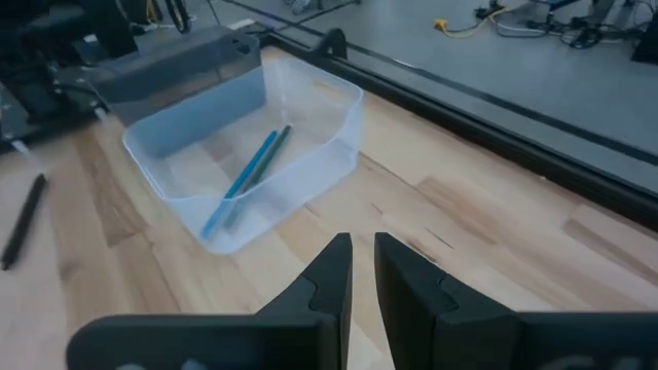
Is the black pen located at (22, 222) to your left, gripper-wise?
Yes.
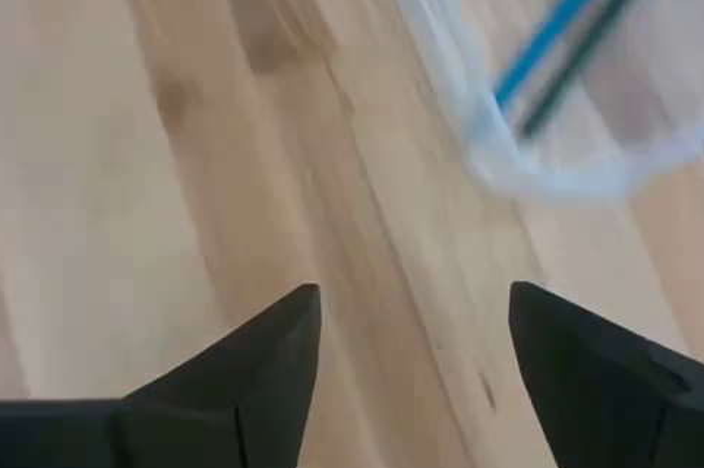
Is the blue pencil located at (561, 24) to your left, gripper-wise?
No.
